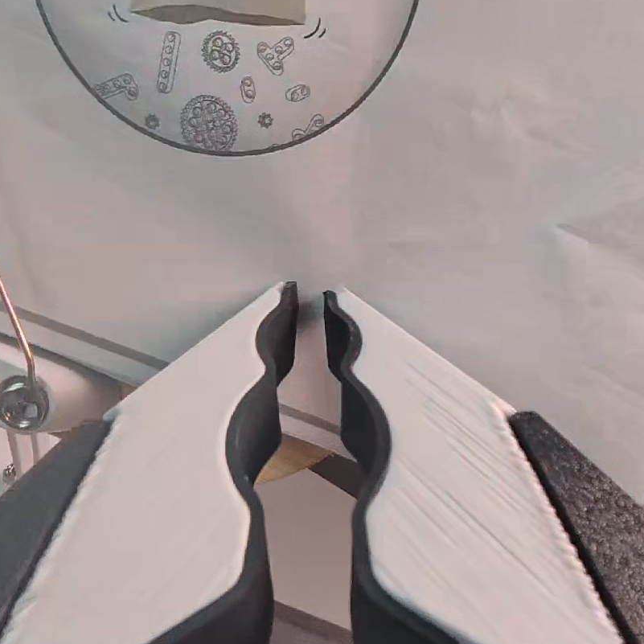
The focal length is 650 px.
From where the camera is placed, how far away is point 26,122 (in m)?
0.145

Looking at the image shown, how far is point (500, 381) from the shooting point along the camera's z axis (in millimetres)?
148

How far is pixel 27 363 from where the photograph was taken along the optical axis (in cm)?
14.3

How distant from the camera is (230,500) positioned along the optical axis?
0.080 meters

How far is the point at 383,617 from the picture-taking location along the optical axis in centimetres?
6.9

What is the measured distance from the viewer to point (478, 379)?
0.149 metres

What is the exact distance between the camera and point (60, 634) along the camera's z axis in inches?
2.51
